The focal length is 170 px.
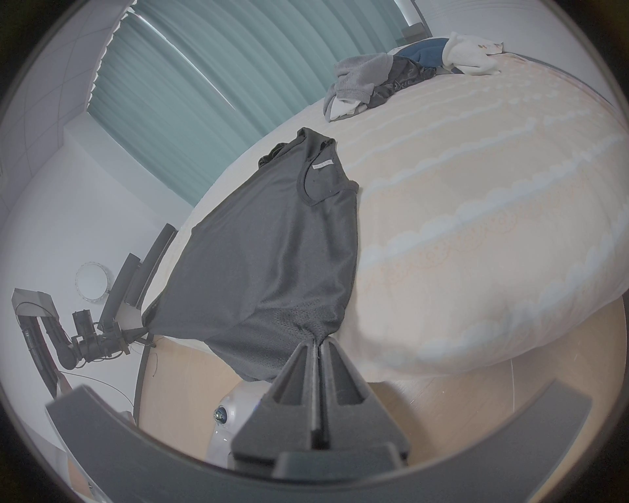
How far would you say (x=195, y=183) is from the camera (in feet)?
6.37

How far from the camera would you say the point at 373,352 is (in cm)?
10.0

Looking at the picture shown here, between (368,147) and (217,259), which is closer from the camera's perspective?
(368,147)

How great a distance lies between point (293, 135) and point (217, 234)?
0.46 m

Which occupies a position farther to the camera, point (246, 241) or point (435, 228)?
point (246, 241)

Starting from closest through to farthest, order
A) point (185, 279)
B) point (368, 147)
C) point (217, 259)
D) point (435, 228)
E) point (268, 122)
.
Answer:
1. point (435, 228)
2. point (368, 147)
3. point (217, 259)
4. point (185, 279)
5. point (268, 122)

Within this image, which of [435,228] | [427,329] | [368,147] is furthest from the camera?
[368,147]

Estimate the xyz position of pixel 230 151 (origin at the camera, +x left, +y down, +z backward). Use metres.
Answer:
(0.920, -1.101, -1.597)

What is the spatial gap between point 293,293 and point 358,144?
0.24 metres

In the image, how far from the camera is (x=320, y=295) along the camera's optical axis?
0.12 meters

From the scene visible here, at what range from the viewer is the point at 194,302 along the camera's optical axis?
24.5 cm

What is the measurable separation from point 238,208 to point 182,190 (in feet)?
8.43

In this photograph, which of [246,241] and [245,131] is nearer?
[246,241]

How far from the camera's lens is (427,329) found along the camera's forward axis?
3.32 inches

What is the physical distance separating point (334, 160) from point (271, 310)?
0.717 ft

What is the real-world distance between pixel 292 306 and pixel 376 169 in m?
0.17

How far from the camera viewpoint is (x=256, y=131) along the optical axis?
1420 mm

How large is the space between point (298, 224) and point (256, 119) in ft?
5.77

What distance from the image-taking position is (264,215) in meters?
0.25

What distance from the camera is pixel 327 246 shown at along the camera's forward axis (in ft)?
0.46

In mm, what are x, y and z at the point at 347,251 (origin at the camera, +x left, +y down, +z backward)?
(-26, 0, -128)

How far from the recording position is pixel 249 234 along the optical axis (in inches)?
9.61

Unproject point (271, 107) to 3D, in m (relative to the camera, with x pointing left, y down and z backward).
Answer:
(0.384, -1.303, -1.233)
